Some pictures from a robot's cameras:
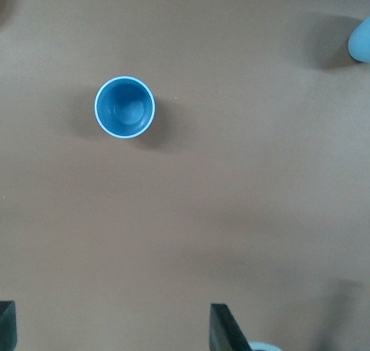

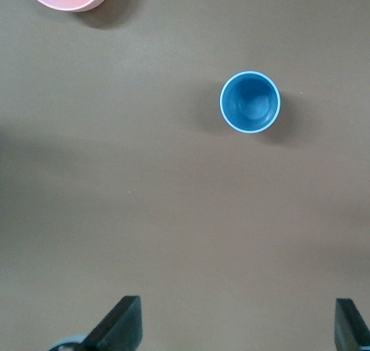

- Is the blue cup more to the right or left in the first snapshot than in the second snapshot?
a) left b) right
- a
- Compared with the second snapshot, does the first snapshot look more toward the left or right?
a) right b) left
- a
